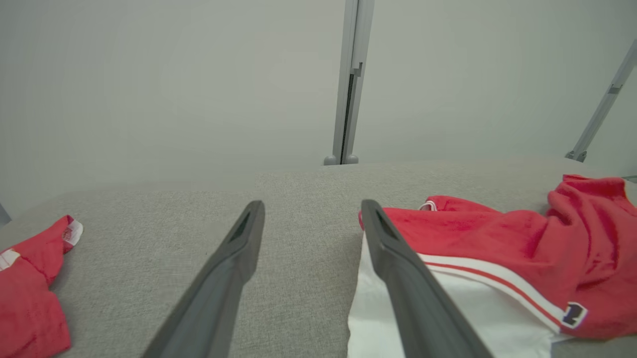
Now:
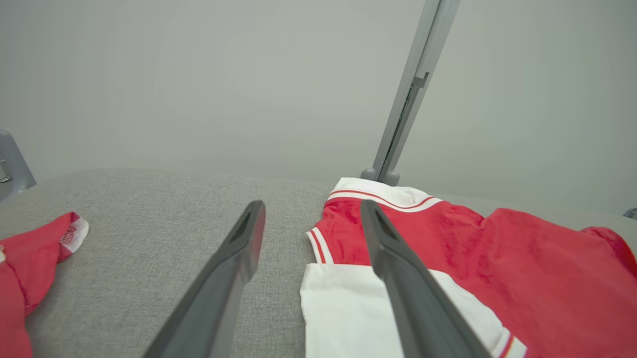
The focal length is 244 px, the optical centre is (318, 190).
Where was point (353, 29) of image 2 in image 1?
[288, 35]
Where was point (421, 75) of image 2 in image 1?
[356, 66]
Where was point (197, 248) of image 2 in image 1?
[175, 226]
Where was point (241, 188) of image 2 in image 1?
[207, 181]
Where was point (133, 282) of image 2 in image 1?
[127, 254]
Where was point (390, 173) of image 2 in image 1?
[349, 156]
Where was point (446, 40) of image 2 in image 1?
[370, 32]
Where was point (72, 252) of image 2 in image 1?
[73, 245]
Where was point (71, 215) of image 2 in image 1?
[67, 217]
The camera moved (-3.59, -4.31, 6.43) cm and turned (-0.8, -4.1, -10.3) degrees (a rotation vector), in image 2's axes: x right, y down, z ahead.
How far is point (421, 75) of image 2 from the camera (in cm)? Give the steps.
Match in image 1: (356, 66)
Lens distortion: small
Without the rotation = (356, 66) rotated by (0.8, 4.1, 10.3) degrees = (397, 70)
Parallax in x = 397 - 421 = -24 px
Pixels from centre = 397 - 318 = 79 px
Depth = (focal length · move right - pixels from centre · move ahead) / parallax = (244 · (-3.59) - 79 · 6.43) / (-24) = (-875.96 - 507.97) / (-24) = -1383.93 / (-24) = 57.7 cm
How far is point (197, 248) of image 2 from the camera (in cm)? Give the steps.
Match in image 1: (175, 226)
Lens distortion: small
Without the rotation = (175, 226) rotated by (0.8, 4.1, 10.3) degrees = (194, 198)
Parallax in y = 198 - 248 = -50 px
Pixels from centre = 198 - 190 = 8 px
Depth = (focal length · move down - pixels from centre · move ahead) / parallax = (244 · (-4.31) - 8 · 6.43) / (-50) = (-1051.64 - 51.44) / (-50) = -1103.08 / (-50) = 22.1 cm
